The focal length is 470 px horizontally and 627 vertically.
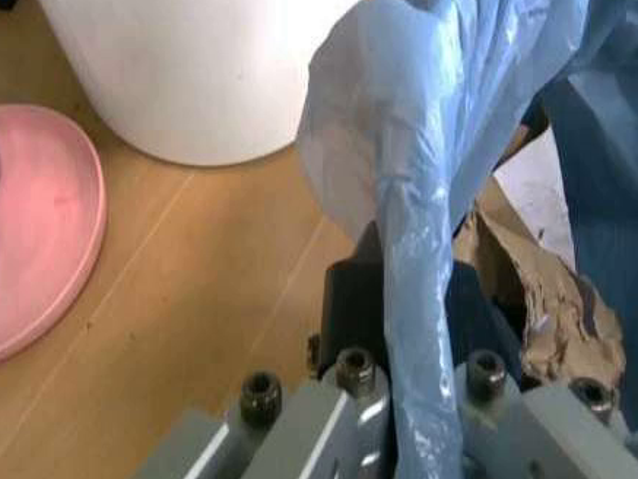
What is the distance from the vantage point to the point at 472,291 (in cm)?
12.1

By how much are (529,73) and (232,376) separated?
353 mm

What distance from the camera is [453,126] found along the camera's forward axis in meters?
0.111

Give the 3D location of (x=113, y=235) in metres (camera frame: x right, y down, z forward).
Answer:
(-0.204, -0.003, 0.492)

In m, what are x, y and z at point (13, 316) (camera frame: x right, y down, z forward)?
(-0.272, 0.052, 0.445)

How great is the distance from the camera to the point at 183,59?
41.4 cm

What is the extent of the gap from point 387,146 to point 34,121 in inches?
20.12

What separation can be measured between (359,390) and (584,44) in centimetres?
14.5

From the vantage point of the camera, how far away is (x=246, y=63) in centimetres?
42.4

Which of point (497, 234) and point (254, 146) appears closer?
point (497, 234)

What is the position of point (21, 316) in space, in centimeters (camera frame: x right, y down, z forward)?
(-26.6, 5.2, 44.5)

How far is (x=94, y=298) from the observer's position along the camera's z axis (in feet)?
1.532

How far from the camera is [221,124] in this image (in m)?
0.469

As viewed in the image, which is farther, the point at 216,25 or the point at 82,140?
the point at 82,140

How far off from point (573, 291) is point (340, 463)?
0.535 feet

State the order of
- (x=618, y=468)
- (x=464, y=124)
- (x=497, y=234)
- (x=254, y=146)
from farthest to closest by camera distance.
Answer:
1. (x=254, y=146)
2. (x=497, y=234)
3. (x=464, y=124)
4. (x=618, y=468)

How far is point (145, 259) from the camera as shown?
0.482m

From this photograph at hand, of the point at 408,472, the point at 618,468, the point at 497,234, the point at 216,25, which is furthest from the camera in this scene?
the point at 216,25

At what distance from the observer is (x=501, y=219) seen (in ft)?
0.652

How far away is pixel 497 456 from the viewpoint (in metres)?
0.087

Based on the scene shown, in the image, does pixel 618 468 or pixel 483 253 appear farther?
pixel 483 253

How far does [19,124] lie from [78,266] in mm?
144

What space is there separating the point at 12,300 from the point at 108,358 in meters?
0.096
